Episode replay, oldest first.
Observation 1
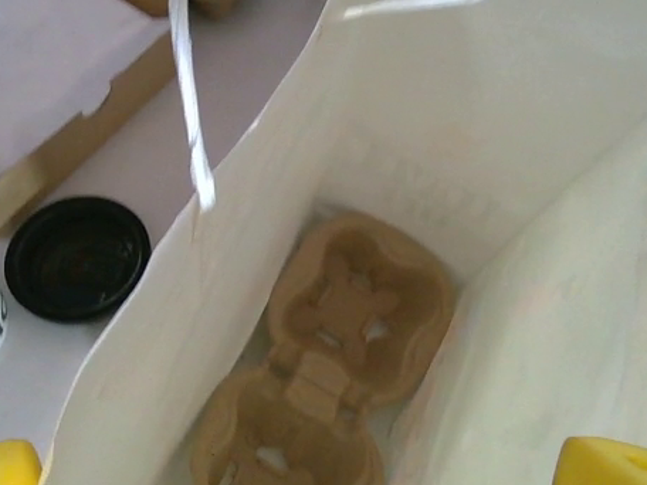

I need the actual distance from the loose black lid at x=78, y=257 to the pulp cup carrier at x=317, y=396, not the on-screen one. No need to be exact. Around 18 centimetres.
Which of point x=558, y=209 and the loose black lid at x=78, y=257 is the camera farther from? The loose black lid at x=78, y=257.
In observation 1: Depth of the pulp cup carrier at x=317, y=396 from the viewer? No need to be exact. Around 32 centimetres.
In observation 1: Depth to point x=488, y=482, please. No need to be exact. Around 21 centimetres.
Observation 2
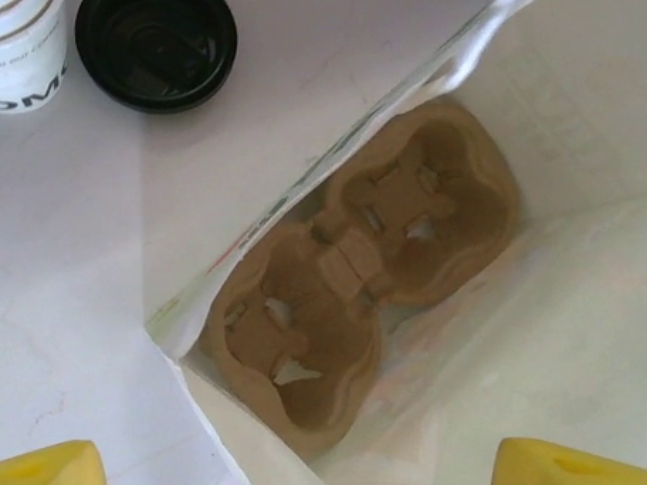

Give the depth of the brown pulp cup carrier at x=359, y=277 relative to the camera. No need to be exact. Around 32 centimetres.
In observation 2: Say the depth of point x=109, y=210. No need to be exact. Around 32 centimetres.
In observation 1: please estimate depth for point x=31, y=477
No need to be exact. Around 9 centimetres.
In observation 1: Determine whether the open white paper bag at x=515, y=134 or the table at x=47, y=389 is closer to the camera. The open white paper bag.
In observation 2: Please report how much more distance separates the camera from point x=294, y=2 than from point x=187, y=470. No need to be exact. Around 5 centimetres.
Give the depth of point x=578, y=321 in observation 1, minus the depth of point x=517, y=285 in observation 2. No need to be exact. -8 centimetres.
